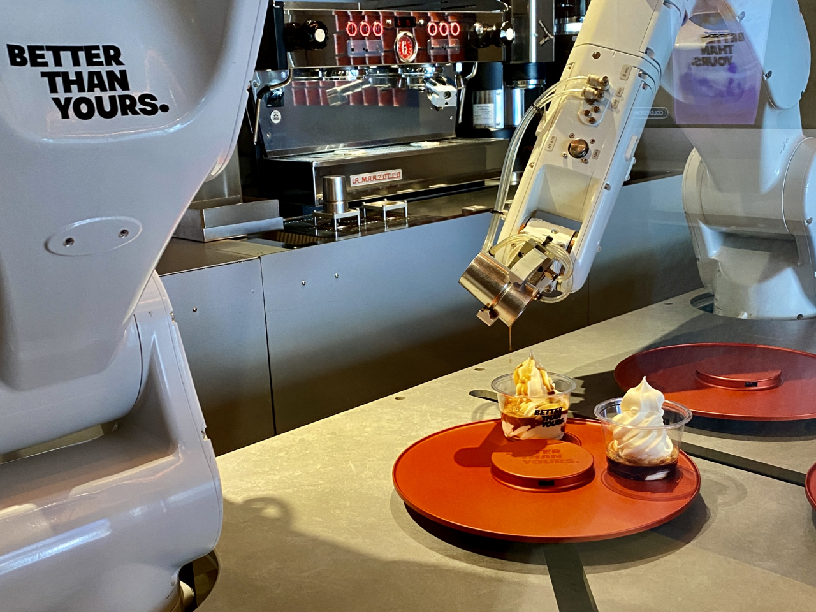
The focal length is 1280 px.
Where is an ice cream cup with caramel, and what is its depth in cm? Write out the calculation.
Pixel: (642, 433)
Opposite edges: (638, 384), (646, 480)
Size in the image = sqrt((646 - 638)**2 + (480 - 384)**2) = 96 px
True size ~ 11.0 cm
Depth = focal length * true size / size in the image = 1280 * 11.0 / 96 = 146.7 cm
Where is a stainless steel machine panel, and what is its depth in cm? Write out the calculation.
Pixel: (387, 169)
Opposite edges: (270, 180), (503, 157)
Size in the image = sqrt((503 - 270)**2 + (180 - 157)**2) = 234 px
True size ~ 53.4 cm
Depth = focal length * true size / size in the image = 1280 * 53.4 / 234 = 292.1 cm
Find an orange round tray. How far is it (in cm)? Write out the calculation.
Pixel: (527, 514)
Opposite edges: (393, 475), (688, 504)
Size in the image = sqrt((688 - 393)**2 + (504 - 475)**2) = 296 px
True size ~ 33.7 cm
Depth = focal length * true size / size in the image = 1280 * 33.7 / 296 = 145.7 cm
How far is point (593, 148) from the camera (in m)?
1.635
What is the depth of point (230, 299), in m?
2.344
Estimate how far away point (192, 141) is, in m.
1.148
